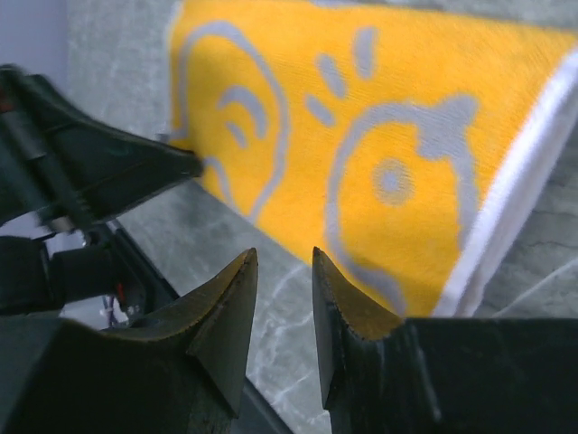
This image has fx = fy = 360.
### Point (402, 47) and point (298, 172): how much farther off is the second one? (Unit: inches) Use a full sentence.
The depth gap between point (402, 47) and the farther point (298, 172) is 2.0 inches.

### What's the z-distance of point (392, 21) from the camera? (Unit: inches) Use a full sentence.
As far as I can tell, point (392, 21) is 5.8 inches from the camera.

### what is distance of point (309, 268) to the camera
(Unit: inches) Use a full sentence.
From where the picture was taken, point (309, 268) is about 8.6 inches away.

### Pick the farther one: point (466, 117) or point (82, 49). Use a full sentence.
Between point (466, 117) and point (82, 49), the one lying at greater depth is point (82, 49).

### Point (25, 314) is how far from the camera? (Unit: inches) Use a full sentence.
The estimated depth of point (25, 314) from the camera is 13.8 inches.

